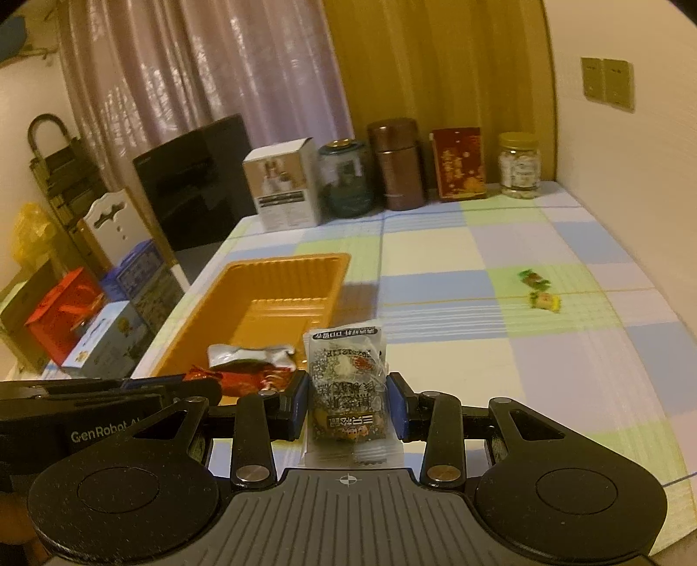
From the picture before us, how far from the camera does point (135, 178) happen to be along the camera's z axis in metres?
1.672

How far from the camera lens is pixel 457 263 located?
507mm

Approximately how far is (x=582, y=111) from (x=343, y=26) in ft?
1.778

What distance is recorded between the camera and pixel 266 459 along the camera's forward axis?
63 millimetres

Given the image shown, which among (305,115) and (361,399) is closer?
(361,399)

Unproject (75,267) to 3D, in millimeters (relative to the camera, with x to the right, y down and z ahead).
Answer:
(-1671, -212, 1488)

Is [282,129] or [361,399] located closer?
[361,399]

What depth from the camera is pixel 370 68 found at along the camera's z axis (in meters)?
0.587

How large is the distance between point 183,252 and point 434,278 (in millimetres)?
928

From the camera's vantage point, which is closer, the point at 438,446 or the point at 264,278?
the point at 438,446

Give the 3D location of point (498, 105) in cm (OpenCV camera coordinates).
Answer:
(35.1, -45.6, 59.6)

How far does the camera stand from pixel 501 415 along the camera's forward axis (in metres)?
0.078

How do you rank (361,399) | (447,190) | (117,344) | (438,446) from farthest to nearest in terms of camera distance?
(117,344) > (447,190) > (361,399) > (438,446)

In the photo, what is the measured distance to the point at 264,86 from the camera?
4.338 feet

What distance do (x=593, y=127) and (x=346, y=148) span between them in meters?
0.531

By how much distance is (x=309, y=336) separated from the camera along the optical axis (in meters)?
0.159

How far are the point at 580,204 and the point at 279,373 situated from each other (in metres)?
0.701

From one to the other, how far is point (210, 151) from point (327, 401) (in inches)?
35.83

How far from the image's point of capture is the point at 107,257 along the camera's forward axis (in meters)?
1.152

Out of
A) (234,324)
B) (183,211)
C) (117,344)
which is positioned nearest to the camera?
(234,324)

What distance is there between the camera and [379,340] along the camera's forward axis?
0.152 meters

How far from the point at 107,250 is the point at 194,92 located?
91.8 centimetres

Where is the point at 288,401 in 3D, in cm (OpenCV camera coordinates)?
(-1.9, 3.2, 10.2)
